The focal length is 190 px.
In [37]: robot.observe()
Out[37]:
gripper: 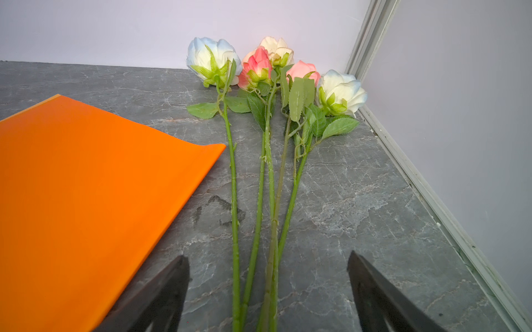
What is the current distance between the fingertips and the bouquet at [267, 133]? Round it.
18 centimeters
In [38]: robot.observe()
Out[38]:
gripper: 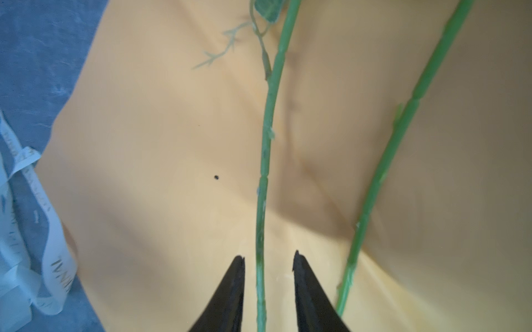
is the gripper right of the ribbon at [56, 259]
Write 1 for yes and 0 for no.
1
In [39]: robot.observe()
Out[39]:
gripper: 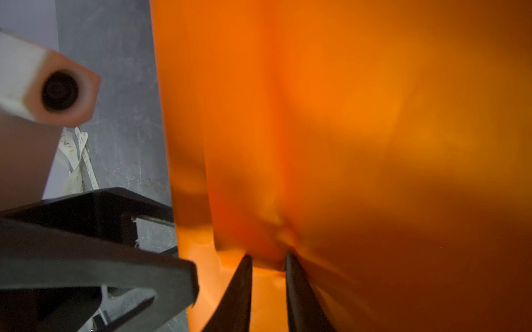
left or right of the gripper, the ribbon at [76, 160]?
Left
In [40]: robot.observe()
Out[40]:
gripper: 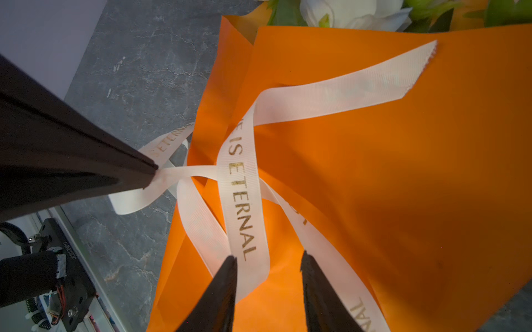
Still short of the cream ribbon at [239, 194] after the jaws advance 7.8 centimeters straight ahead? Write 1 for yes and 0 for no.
0
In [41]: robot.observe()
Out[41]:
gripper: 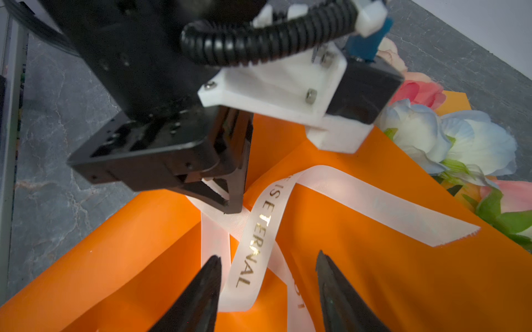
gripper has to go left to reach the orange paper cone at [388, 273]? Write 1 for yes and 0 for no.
0
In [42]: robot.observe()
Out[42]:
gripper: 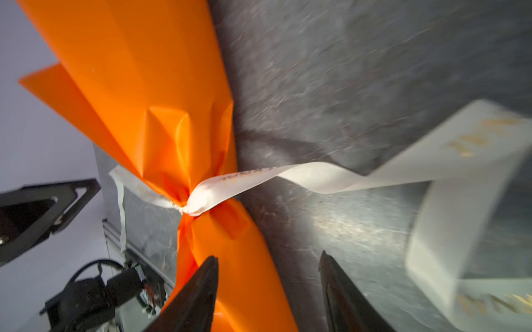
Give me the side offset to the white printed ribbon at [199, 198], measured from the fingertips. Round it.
6 centimeters left
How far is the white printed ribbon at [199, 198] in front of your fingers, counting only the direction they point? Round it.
7 centimeters
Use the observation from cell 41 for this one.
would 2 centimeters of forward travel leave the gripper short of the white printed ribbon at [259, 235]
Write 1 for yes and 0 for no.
1
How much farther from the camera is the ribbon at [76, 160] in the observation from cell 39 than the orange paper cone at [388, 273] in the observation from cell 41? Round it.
21 centimeters
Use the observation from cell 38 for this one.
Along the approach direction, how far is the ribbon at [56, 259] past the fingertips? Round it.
8 centimeters
